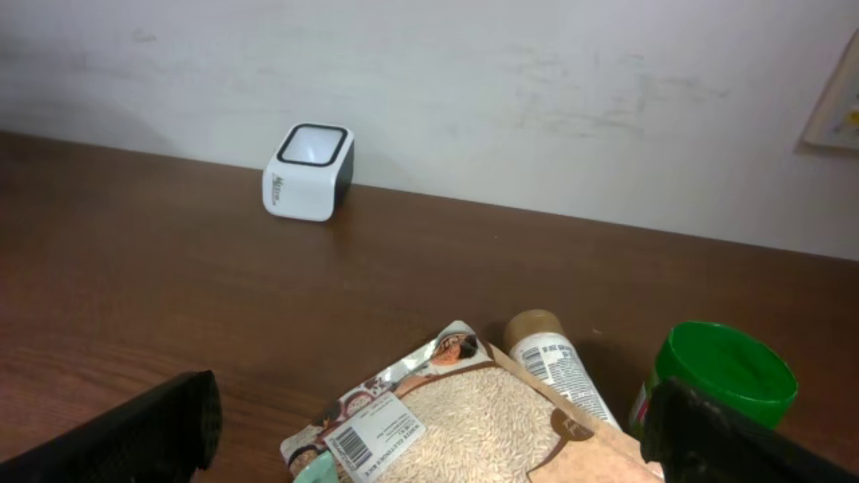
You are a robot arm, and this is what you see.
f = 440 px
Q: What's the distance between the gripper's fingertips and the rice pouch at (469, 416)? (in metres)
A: 0.181
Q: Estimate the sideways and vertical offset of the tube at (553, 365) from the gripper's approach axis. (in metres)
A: right 0.082, down 0.121
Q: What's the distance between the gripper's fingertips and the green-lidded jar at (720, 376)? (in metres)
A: 0.221
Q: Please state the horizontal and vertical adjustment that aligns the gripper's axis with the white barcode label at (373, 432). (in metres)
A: left 0.032, down 0.141
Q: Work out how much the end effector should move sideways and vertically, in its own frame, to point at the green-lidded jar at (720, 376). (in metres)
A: right 0.162, down 0.096
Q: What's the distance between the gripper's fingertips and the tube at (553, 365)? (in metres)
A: 0.211
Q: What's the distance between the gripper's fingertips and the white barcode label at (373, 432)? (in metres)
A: 0.185
